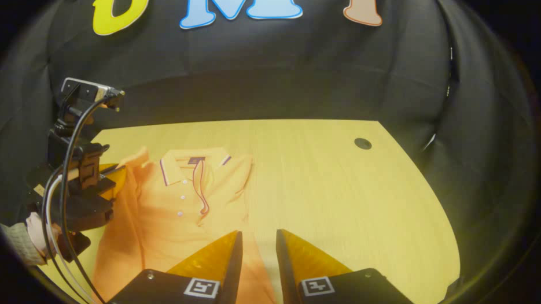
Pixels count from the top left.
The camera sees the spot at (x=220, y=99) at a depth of 577 millimetres.
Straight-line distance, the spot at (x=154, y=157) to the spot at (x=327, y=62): 619 millimetres.
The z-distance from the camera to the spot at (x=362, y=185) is 379 millimetres.
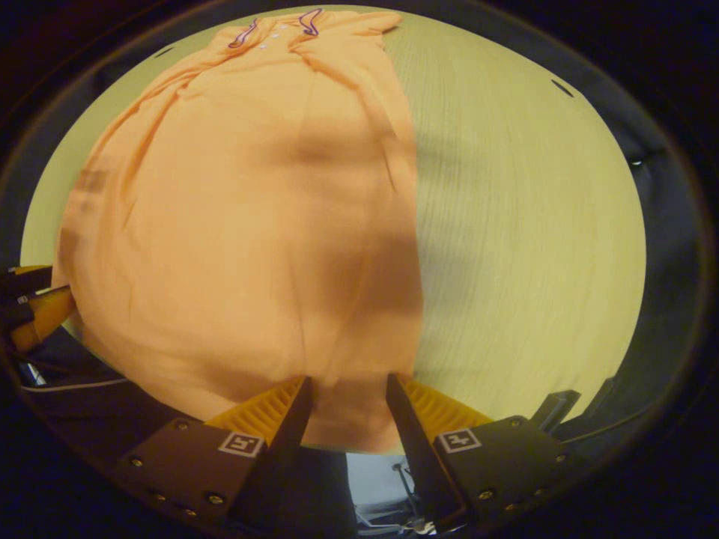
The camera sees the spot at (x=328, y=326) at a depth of 127 millimetres.
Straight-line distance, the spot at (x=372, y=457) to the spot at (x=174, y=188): 265 millimetres.
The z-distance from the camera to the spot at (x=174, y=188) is 114 millimetres.
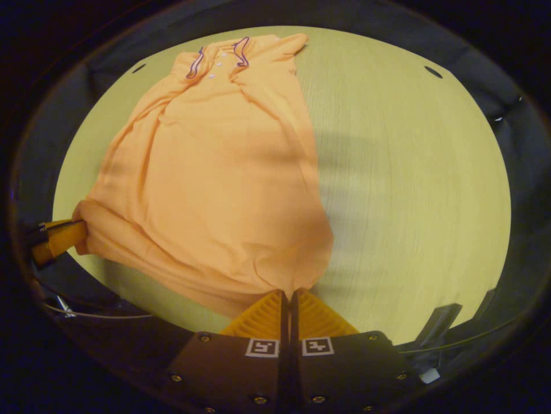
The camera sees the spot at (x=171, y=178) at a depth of 173 millimetres.
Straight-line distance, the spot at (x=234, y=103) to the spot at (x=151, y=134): 118 millimetres.
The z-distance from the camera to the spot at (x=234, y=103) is 188 millimetres.
